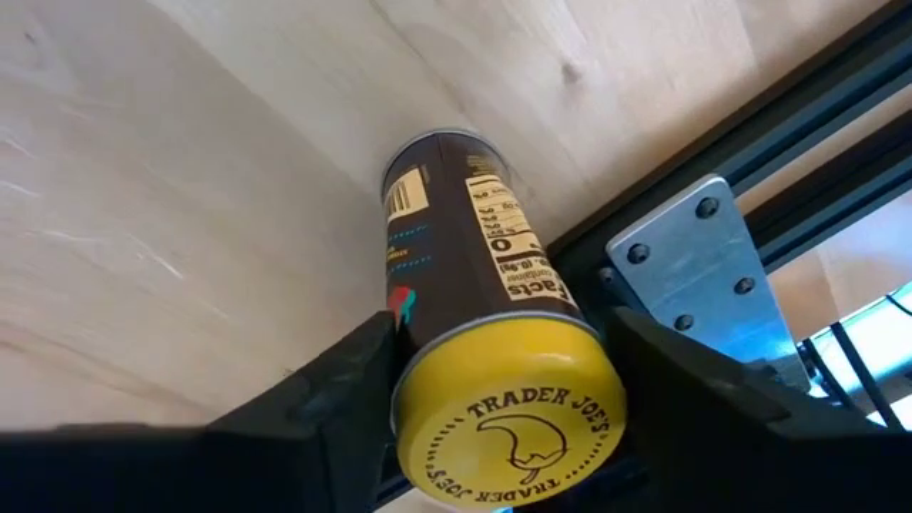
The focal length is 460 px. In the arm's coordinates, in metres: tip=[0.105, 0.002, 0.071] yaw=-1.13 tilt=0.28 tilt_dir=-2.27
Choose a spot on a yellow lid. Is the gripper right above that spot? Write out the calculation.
Yellow lid: pixel (510, 408)
Where the gripper would land: (495, 336)
Error right in the image ≈ -0.003 m
Error up in the image ≈ 0.008 m (measured parallel to the ground, though from here the point appears below the landing spot)
Image right, in the arm's axes = (cos(yaw), sin(yaw)) = (cos(-1.13), sin(-1.13)) = (0.427, -0.904)
Image up, in the arm's axes = (-sin(yaw), cos(yaw)) = (0.904, 0.427)
Move = error right × image right + error up × image up = -0.003 × (0.427, -0.904) + 0.008 × (0.904, 0.427) = (0.006, 0.006) m
Target = tip + move = (0.105, 0.002) + (0.006, 0.006) = (0.111, 0.008) m
Distance to move = √(0.006² + 0.006²) = 0.008 m
Lined up (within 0.02 m)? 0.008 < 0.02, so yes
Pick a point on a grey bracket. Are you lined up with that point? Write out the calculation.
Grey bracket: pixel (681, 254)
Where the gripper would land: (495, 336)
Error right in the image ≈ 0.092 m
Error up in the image ≈ -0.029 m (measured parallel to the ground, though from here the point appears above the landing spot)
Image right, in the arm's axes = (cos(yaw), sin(yaw)) = (cos(-1.13), sin(-1.13)) = (0.427, -0.904)
Image up, in the arm's axes = (-sin(yaw), cos(yaw)) = (0.904, 0.427)
Move = error right × image right + error up × image up = 0.092 × (0.427, -0.904) + (-0.029) × (0.904, 0.427) = (0.013, -0.096) m
Target = tip + move = (0.105, 0.002) + (0.013, -0.096) = (0.118, -0.094) m
Distance to move = √(0.013² + (-0.096)²) = 0.097 m
Lined up (within 0.02 m)? 0.097 ≥ 0.02, so no
